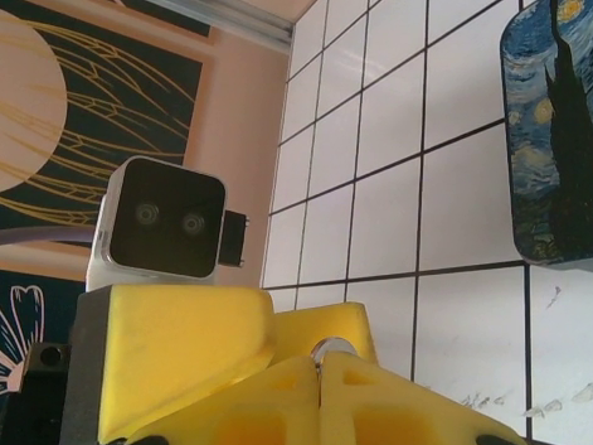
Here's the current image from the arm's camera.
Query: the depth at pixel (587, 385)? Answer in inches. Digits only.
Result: 9.9
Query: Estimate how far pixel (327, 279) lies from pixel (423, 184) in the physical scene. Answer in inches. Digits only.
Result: 6.1
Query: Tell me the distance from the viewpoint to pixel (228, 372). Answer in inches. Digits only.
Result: 3.9
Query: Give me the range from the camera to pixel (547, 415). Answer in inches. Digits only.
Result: 10.5
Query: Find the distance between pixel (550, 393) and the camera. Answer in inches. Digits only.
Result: 10.6
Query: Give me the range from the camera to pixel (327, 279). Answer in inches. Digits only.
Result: 19.9
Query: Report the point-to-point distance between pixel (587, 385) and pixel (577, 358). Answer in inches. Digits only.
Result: 0.5
